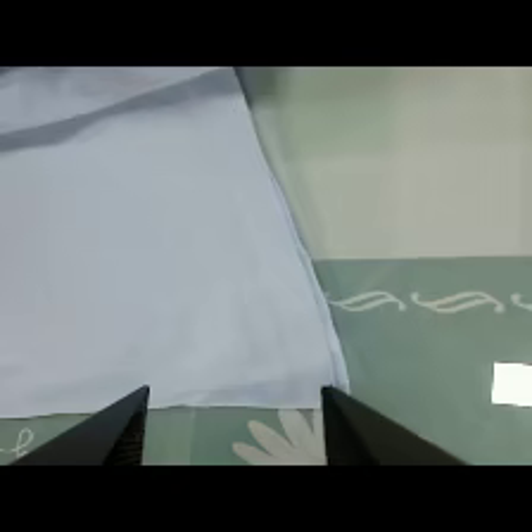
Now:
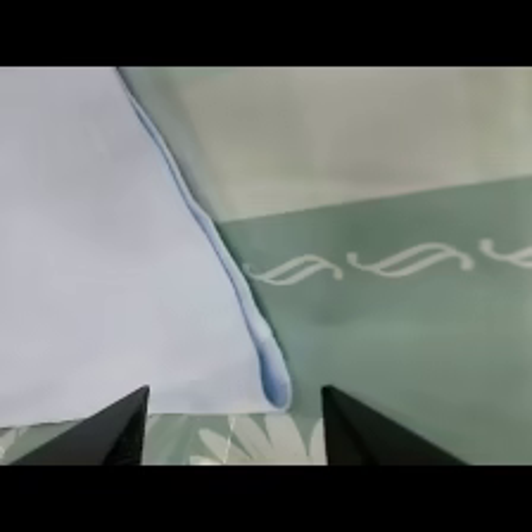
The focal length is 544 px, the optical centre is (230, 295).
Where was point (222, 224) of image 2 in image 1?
[316, 261]
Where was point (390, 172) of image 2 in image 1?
[457, 240]
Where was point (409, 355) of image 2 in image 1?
[444, 369]
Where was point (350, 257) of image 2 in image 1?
[413, 295]
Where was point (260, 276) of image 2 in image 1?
[337, 303]
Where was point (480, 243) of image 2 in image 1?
[512, 295]
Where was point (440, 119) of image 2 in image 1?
[500, 211]
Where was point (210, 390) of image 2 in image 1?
[269, 389]
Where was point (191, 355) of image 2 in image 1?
[259, 359]
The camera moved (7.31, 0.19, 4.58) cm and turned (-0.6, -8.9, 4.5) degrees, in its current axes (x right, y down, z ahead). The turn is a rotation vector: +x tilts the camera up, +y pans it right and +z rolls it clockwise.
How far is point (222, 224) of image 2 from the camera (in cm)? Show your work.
In image 1: (316, 261)
Lens distortion: small
Without the rotation = (316, 261) rotated by (0.6, 8.9, -4.5) degrees = (402, 244)
Disparity in x = 402 - 222 = 180 px
Pixels from centre = 402 - 230 = 172 px
Depth = (focal length * move right - pixels from centre * move ahead) / disparity = (544 * 7.31 - 172 * 4.58) / 180 = (3976.64 - 787.76) / 180 = 3188.88 / 180 = 17.7 cm
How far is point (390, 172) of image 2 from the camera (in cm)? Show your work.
In image 1: (457, 240)
Lens distortion: small
Without the rotation = (457, 240) rotated by (0.6, 8.9, -4.5) degrees = (558, 207)
Disparity in x = 558 - 390 = 168 px
Pixels from centre = 558 - 230 = 328 px
Depth = (focal length * move right - pixels from centre * move ahead) / disparity = (544 * 7.31 - 328 * 4.58) / 168 = (3976.64 - 1502.24) / 168 = 2474.4 / 168 = 14.7 cm
